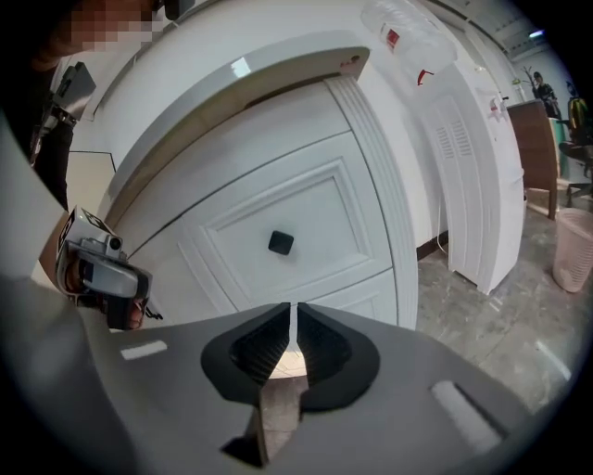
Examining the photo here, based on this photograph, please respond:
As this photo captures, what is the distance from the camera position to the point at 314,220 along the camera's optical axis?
0.194 m

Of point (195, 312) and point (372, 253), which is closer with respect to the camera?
point (372, 253)

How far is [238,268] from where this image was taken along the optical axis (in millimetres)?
217

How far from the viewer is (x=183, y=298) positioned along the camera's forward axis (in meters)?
0.239

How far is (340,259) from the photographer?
208mm

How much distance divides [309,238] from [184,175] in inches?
8.62

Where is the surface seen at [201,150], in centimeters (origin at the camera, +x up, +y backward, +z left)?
(12.4, -16.9, 13.6)

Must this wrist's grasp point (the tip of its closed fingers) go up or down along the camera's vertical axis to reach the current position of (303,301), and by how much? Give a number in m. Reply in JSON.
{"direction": "down", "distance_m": 0.062}

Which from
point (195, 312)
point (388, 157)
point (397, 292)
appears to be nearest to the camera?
point (388, 157)

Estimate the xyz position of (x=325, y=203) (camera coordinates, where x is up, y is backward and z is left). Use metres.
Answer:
(0.042, -0.188, -0.046)

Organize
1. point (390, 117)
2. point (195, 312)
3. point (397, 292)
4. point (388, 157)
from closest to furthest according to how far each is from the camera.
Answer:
point (388, 157)
point (397, 292)
point (195, 312)
point (390, 117)

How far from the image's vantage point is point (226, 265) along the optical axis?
216 millimetres

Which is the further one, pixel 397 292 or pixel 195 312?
pixel 195 312

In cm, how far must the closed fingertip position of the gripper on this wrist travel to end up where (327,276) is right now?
12.4

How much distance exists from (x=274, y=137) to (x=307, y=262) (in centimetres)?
18.5

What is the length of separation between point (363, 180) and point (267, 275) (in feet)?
0.665

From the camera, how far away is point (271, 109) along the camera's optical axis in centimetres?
15.6

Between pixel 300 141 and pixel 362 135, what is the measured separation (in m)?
0.087

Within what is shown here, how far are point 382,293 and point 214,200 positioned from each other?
1.055 ft

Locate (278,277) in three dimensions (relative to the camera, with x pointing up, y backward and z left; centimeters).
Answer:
(-7.1, -22.0, 2.3)

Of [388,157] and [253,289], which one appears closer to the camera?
[388,157]

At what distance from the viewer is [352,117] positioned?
152 mm

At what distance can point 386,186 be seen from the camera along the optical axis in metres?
0.174

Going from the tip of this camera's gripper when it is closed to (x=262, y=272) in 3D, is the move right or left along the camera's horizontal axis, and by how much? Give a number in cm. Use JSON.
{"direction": "left", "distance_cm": 4.1}

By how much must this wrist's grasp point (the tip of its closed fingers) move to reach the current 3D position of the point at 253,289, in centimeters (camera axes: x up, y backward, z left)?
(-4.4, -12.0, 6.0)

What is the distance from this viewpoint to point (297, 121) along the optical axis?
16.0 cm

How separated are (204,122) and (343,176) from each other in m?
0.213
